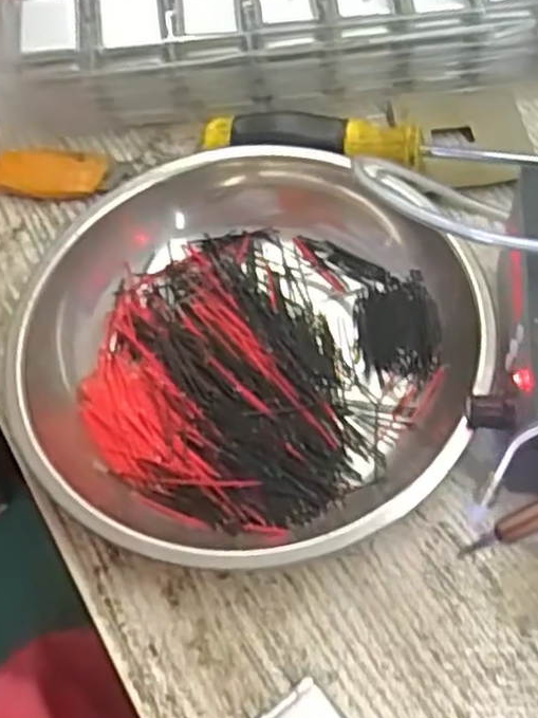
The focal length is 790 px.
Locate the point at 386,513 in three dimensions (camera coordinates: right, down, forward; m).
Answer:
(0.043, 0.054, 0.279)

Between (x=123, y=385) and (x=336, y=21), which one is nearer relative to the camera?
(x=123, y=385)

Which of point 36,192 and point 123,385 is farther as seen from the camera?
point 36,192

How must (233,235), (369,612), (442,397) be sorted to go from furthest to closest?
(233,235) > (442,397) > (369,612)

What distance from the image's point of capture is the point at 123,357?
35.8 cm

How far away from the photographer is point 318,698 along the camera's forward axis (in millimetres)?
281

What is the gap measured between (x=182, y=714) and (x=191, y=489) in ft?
0.261

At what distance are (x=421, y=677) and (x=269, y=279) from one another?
0.600ft

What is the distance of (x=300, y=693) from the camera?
283mm

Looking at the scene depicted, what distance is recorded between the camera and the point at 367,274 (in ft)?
1.197

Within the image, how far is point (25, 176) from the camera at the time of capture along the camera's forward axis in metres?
0.406

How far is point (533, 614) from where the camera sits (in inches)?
11.30

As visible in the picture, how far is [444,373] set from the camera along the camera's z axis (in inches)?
13.08

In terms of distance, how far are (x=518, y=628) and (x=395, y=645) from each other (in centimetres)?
4.6

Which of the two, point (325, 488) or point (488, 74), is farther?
point (488, 74)

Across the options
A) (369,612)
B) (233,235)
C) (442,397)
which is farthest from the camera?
(233,235)

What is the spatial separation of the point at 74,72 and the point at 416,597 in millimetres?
287

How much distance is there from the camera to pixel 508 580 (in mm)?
295

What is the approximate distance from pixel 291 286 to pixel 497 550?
0.149 m

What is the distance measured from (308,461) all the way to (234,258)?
0.110m

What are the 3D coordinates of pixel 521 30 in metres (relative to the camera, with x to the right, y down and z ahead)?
(0.129, -0.168, 0.384)

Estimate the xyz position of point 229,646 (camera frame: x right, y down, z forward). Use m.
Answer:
(-0.012, 0.104, 0.298)

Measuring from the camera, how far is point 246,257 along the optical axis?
1.241 ft
